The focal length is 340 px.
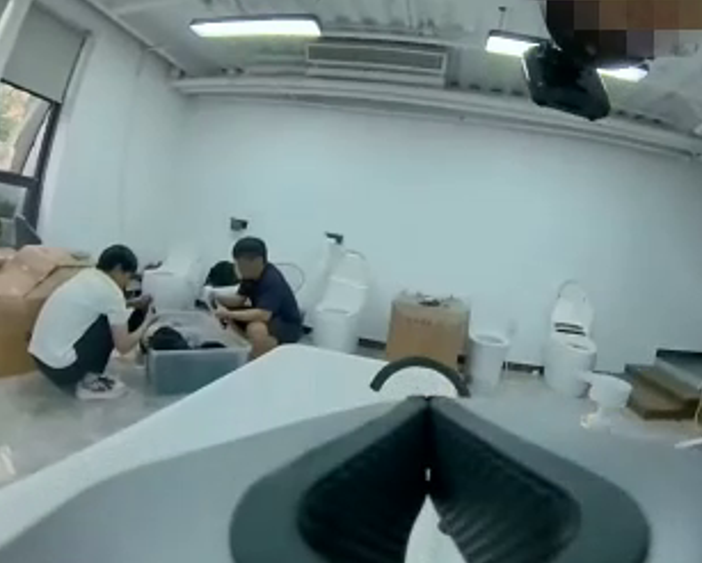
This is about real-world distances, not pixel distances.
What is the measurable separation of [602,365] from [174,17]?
5.399 m

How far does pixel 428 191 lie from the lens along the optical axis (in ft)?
10.542

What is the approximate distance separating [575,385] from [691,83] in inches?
112.58

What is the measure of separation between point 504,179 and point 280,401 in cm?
282.8

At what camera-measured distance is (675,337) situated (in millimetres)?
2724

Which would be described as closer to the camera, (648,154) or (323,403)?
(323,403)

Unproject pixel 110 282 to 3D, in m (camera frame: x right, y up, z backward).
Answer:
(-1.299, -0.041, -1.756)

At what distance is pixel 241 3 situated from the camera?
2.094 meters

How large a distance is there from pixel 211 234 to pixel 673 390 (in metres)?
4.820

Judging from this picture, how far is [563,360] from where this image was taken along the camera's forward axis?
8.653 ft

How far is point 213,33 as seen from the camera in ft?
7.776

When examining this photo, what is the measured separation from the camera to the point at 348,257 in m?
3.326

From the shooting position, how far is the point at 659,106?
2.208 metres

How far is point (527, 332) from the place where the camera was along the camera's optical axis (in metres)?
3.115

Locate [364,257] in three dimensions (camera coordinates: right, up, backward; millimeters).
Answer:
(127, 228, -3320)

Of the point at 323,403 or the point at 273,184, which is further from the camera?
the point at 273,184

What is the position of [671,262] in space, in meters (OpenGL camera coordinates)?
(3.274, 0.080, -2.653)

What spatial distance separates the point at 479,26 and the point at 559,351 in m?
2.816

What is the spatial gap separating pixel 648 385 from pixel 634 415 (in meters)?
0.576

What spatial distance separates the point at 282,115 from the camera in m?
3.518
